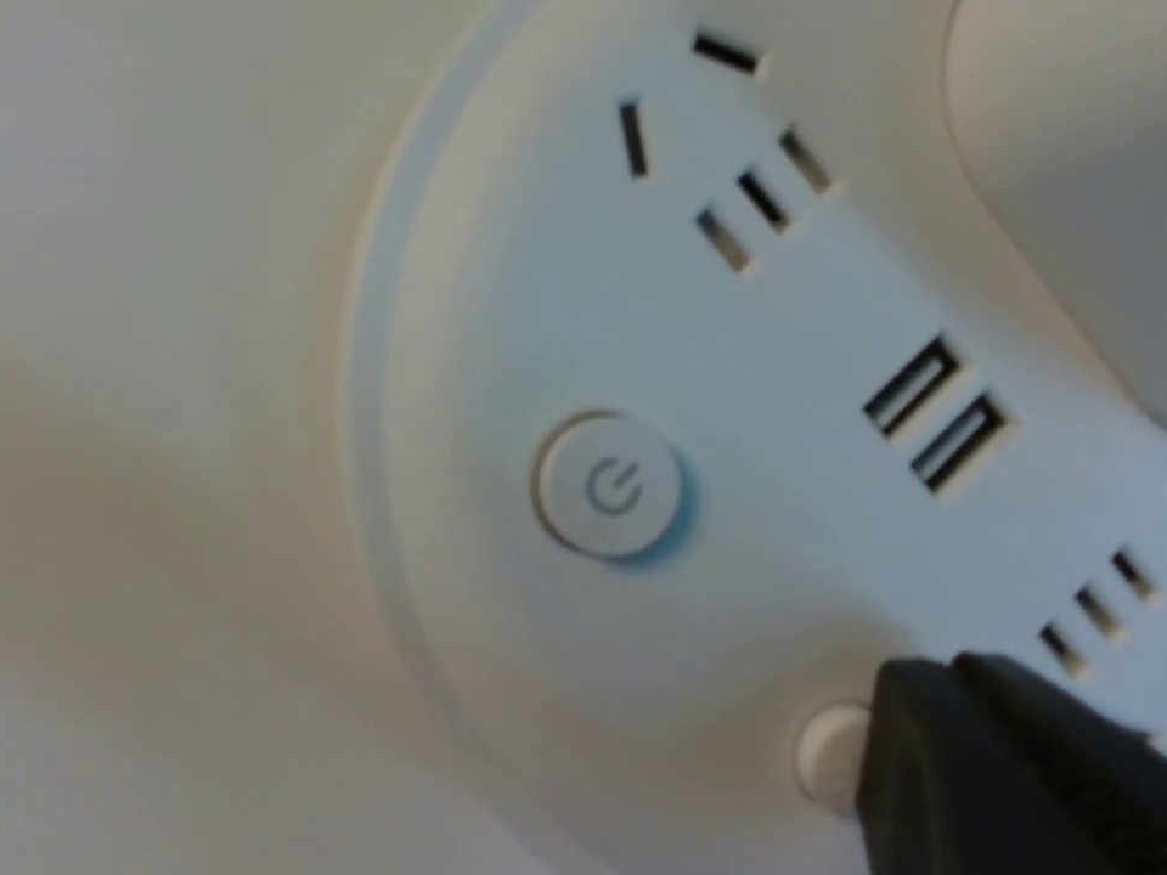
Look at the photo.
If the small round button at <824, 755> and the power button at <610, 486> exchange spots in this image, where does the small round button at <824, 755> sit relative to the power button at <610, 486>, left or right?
Left
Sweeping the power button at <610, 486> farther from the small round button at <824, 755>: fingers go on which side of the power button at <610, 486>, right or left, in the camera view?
Right
